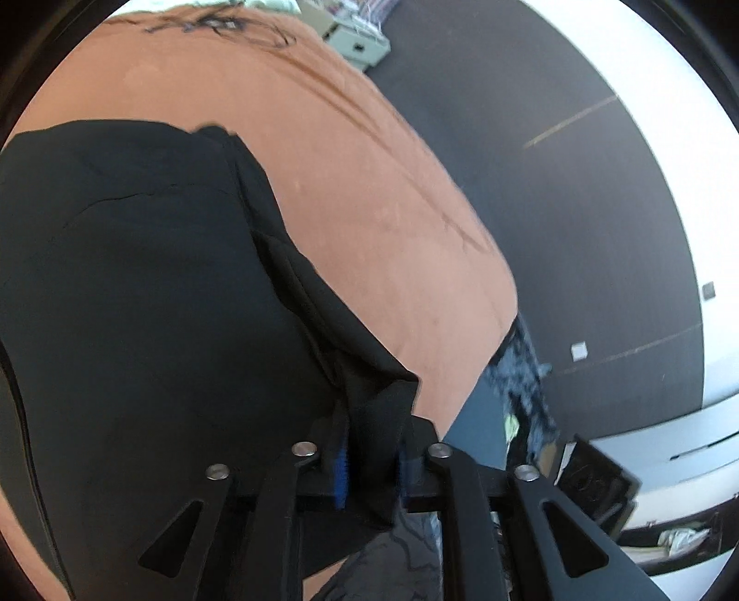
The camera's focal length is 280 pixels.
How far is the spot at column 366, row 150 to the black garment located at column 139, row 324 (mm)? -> about 373 mm
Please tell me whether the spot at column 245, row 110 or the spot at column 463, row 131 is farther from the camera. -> the spot at column 463, row 131
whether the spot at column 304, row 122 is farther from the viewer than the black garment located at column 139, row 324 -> yep
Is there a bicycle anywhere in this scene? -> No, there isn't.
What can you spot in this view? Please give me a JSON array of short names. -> ["black fabric item", "orange-pink bedding or cloth surface", "black gripper jaws", "dark grey panel with small square fittings", "white wall", "dark patterned fabric", "pale box-like object"]
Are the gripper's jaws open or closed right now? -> Closed, pinching dark fabric.
